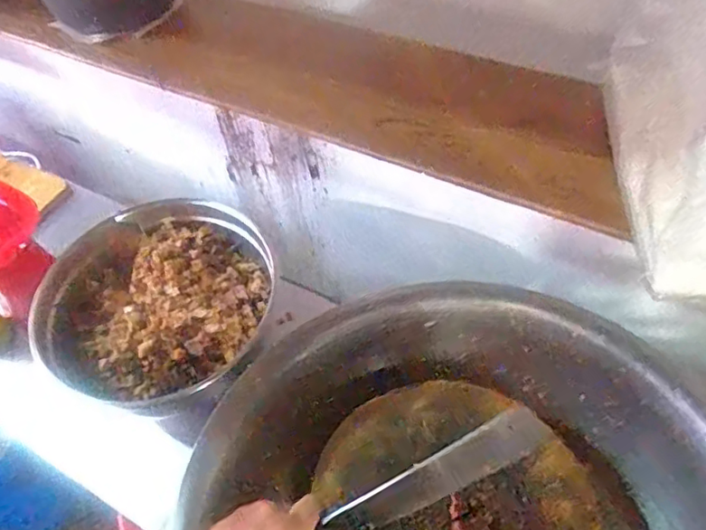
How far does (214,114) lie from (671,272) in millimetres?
766

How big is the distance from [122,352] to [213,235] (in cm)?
20.5

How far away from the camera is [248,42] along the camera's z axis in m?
0.650

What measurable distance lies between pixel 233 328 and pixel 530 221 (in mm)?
417

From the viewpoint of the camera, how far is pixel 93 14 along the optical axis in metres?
0.663

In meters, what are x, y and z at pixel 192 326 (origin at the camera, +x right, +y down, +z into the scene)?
(-0.204, 0.077, 0.735)

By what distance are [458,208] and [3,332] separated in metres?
0.741

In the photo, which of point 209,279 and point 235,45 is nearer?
point 235,45

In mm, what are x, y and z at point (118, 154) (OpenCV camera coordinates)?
(-496, -234, 1223)

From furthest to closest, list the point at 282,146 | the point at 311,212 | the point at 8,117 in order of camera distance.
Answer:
the point at 8,117 → the point at 311,212 → the point at 282,146

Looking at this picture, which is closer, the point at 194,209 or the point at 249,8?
the point at 249,8

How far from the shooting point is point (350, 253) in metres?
1.044

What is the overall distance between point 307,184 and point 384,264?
0.191 metres

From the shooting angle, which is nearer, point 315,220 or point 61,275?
point 61,275

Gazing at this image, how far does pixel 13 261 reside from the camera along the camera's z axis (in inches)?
33.36

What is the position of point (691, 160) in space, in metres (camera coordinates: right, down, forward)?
(0.188, -0.058, 0.334)

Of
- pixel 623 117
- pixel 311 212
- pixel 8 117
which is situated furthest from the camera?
pixel 8 117

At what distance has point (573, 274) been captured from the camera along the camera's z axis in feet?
2.646

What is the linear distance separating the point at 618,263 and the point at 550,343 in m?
0.156

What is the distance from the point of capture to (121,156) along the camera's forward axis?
1.223 meters

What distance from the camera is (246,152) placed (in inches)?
39.30

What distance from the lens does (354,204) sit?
0.947 metres

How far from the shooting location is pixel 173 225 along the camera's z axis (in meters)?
0.828
